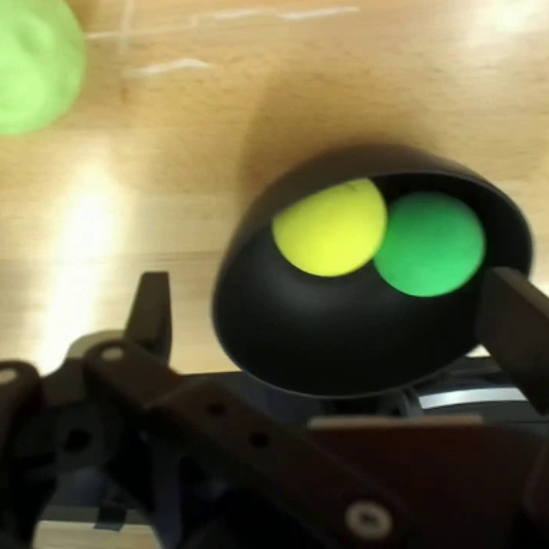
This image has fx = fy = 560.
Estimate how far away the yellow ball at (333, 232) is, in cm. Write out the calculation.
True span ≈ 6.0 cm
Opposite edges: (284, 257), (385, 206)
Span in pixels = √((385 − 284)² + (257 − 206)²) = 113 px
Distance from the camera = focal length × true span ÷ span in pixels = 560 × 6.0 ÷ 113 = 29.7 cm
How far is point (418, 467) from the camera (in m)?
0.085
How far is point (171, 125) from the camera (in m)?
0.295
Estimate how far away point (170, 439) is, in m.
0.091
